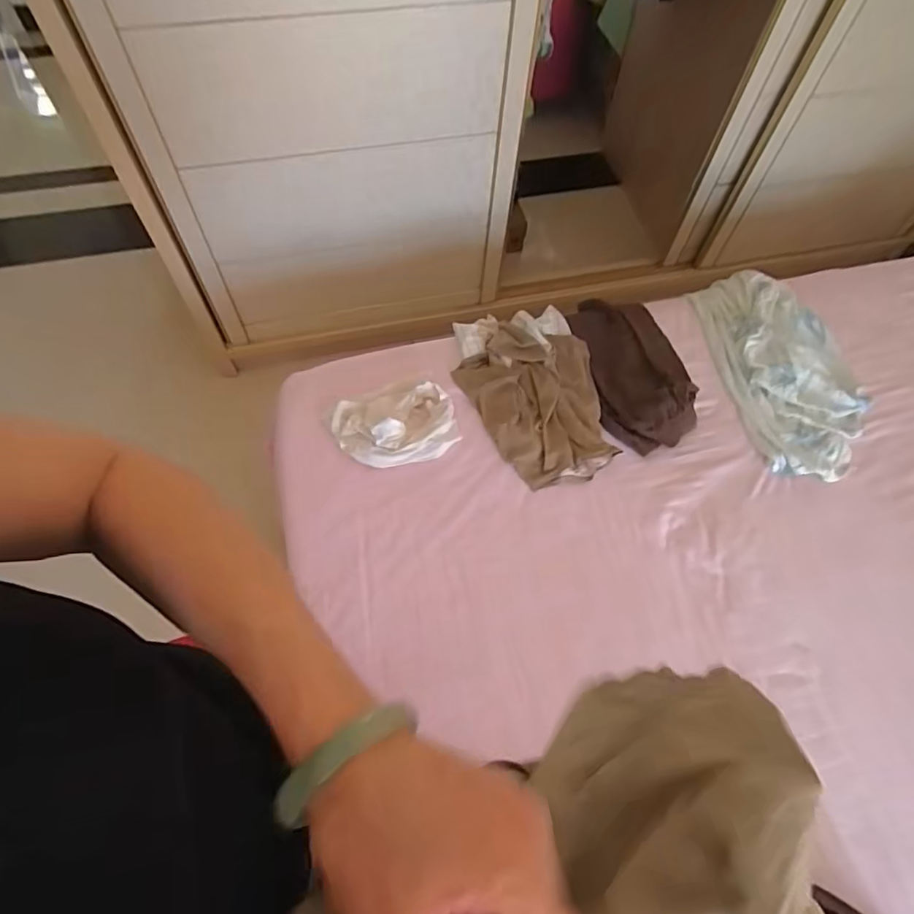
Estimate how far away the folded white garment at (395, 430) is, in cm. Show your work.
Opposite edges: (334, 438), (454, 411)
True span ≈ 22.7 cm
Apparent span = √((454 − 334)² + (438 − 411)²) = 123 px
Focal length ≈ 560 px
Distance from the camera = focal length × true span ÷ apparent span = 560 × 22.7 ÷ 123 = 103.3 cm
